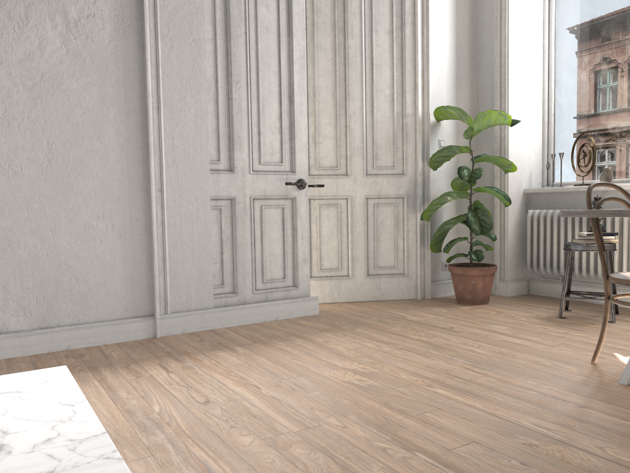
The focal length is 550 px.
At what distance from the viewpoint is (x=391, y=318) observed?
3.95m

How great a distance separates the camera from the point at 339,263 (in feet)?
15.2

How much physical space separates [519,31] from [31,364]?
4.49 m

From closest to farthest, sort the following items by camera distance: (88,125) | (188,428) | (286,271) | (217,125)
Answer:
(188,428)
(88,125)
(217,125)
(286,271)

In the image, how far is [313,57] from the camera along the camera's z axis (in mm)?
4521

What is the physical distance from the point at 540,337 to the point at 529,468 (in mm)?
1790

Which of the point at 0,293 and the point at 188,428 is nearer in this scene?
the point at 188,428

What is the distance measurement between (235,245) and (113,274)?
84 centimetres

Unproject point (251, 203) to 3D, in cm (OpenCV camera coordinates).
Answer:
(-45, -23, 388)

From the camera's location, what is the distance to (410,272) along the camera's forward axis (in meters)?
4.72

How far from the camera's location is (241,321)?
382 centimetres

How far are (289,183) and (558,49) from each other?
9.20ft

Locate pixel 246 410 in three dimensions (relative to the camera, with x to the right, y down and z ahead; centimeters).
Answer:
(-28, 70, 221)

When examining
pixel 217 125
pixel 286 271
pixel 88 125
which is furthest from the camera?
pixel 286 271

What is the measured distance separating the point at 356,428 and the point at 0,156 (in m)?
2.45

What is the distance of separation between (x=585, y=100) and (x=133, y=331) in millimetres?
4044

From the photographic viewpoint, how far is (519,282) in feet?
15.9

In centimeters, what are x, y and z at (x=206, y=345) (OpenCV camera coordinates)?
(-65, 65, 328)

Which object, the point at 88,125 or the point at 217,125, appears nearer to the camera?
the point at 88,125

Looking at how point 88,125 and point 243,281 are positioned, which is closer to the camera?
point 88,125

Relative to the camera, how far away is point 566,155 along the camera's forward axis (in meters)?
4.83

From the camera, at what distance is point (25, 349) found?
3.12 metres

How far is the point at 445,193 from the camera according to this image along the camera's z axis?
4.43 m
